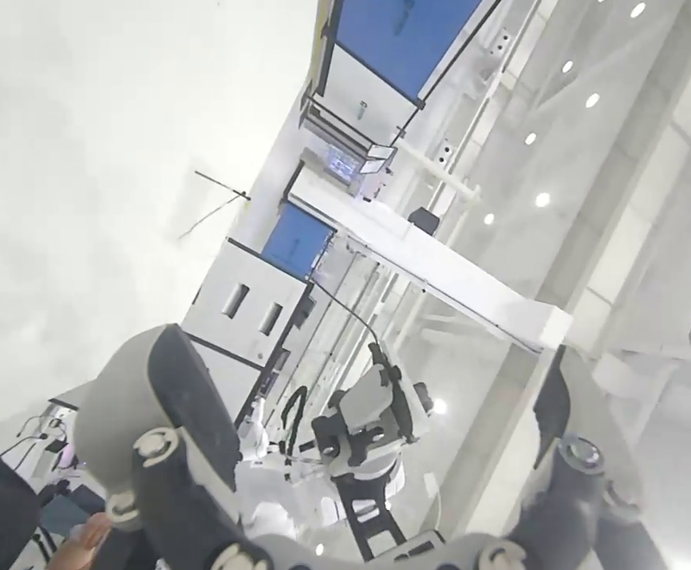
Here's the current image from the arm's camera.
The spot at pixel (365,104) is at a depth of 3.5 meters.
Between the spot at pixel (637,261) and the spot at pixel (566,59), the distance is 4.3 meters.
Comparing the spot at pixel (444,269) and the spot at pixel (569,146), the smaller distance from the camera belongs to the spot at pixel (444,269).
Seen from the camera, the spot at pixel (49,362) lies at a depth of 0.3 meters.
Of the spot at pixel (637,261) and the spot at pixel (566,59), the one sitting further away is the spot at pixel (566,59).
